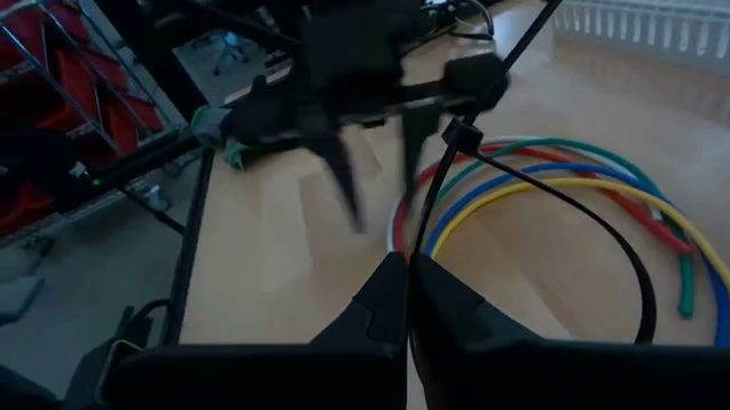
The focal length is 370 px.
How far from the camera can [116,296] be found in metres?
1.721

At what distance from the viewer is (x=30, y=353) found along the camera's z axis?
64.69 inches

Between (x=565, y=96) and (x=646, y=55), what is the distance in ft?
0.261

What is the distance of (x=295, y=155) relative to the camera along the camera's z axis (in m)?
0.452

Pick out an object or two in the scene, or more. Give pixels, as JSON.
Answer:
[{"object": "black zip tie", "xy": [566, 199]}]

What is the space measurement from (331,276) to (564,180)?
0.602 feet

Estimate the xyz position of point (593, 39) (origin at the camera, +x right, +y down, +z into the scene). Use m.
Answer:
(0.235, -0.171, 0.377)

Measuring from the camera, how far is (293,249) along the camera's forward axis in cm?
32.5

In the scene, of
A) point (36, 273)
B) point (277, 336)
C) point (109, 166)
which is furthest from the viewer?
point (36, 273)

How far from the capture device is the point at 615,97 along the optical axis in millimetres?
312

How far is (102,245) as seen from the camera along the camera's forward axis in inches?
84.90

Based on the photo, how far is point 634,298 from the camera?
202 mm

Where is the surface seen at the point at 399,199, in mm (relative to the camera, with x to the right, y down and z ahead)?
(29, -4, 316)

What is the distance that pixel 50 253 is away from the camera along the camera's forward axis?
235.9 centimetres

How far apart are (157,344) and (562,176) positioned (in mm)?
345

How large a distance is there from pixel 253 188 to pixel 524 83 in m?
0.316

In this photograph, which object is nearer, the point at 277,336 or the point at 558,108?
the point at 277,336
